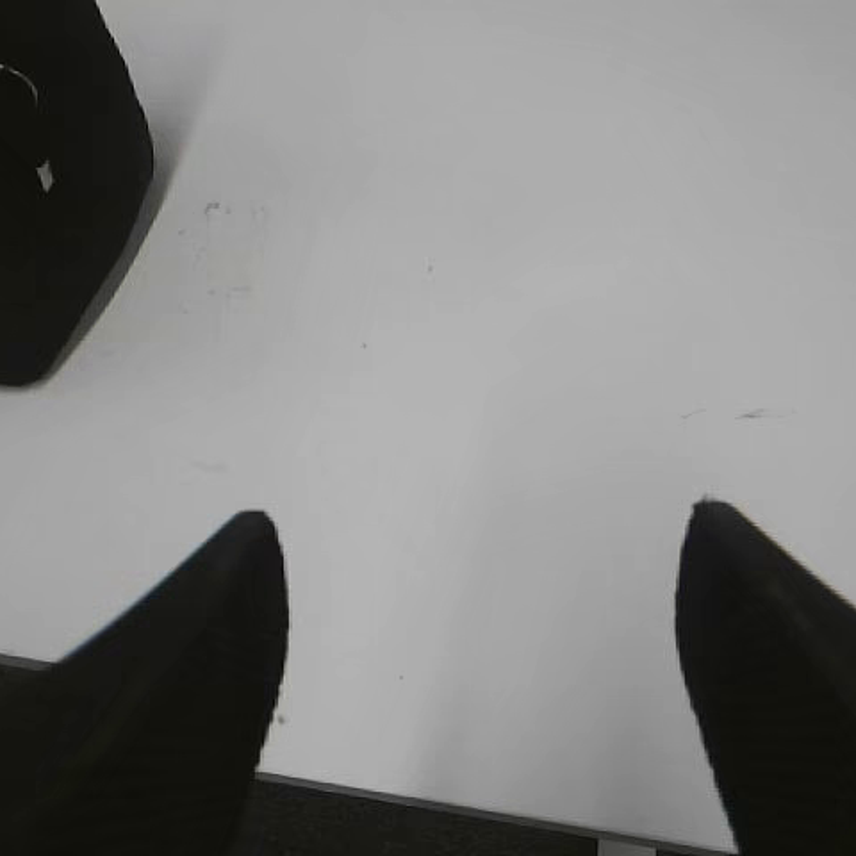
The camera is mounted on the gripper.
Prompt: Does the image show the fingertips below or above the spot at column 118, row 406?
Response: Below.

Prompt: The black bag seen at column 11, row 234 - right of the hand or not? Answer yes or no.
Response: no

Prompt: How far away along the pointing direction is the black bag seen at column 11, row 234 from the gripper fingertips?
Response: Roughly 25 centimetres.

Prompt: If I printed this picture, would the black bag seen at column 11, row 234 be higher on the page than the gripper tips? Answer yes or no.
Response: Yes.

